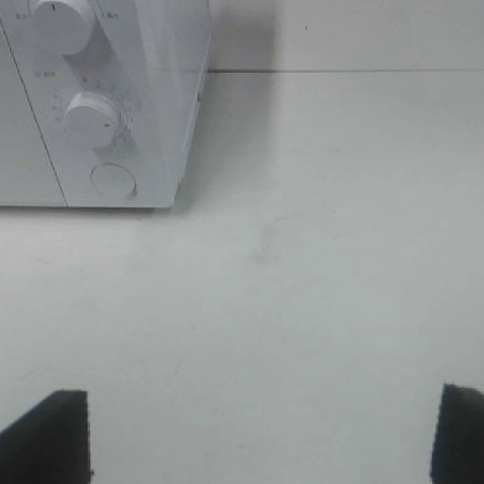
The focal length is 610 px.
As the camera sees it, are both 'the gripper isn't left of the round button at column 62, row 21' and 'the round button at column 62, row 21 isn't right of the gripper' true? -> yes
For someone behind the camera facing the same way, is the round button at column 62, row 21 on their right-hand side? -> no
